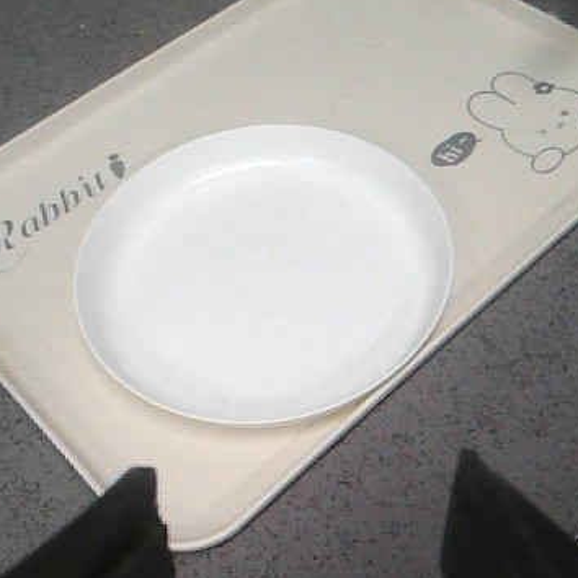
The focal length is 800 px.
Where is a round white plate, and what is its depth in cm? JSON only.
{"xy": [265, 271], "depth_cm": 40.3}
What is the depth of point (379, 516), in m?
0.333
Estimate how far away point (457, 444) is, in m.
0.348
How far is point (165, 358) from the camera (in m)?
0.379
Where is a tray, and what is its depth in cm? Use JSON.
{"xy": [461, 79], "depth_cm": 47.6}
